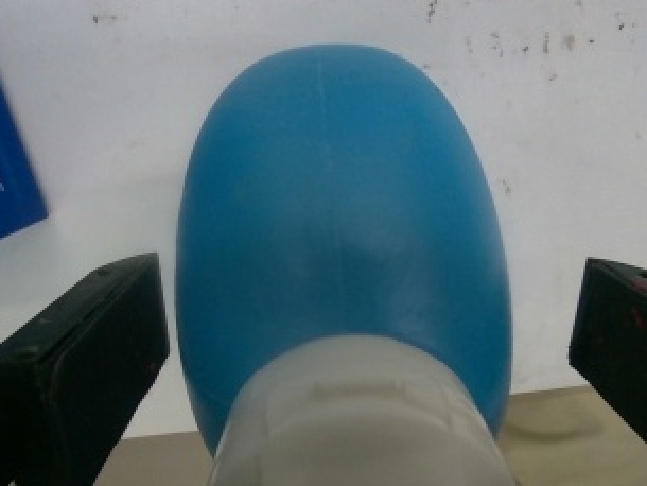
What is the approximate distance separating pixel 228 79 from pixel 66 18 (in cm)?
7.1

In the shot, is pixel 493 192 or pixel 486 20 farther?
pixel 493 192

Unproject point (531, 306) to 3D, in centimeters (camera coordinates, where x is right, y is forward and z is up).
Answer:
(11.0, 24.5, -3.4)

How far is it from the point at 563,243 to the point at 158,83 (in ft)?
0.684

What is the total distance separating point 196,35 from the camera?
196 millimetres

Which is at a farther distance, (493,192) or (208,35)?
(493,192)

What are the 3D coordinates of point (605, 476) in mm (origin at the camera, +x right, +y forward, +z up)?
(239, 388, -198)

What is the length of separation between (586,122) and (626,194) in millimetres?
43

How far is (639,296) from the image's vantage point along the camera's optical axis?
8.0cm

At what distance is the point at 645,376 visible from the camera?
0.079 meters

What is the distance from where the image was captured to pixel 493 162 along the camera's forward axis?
218 millimetres

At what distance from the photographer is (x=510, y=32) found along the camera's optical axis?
19.8 centimetres

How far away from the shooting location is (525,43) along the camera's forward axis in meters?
0.200

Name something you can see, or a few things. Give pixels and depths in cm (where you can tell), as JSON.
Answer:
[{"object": "blue bottle", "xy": [344, 221]}, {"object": "white sheet", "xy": [635, 126], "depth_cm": 21.3}]

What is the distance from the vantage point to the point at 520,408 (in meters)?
0.426

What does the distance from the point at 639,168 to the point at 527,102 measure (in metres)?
0.066

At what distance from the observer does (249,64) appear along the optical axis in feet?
0.659
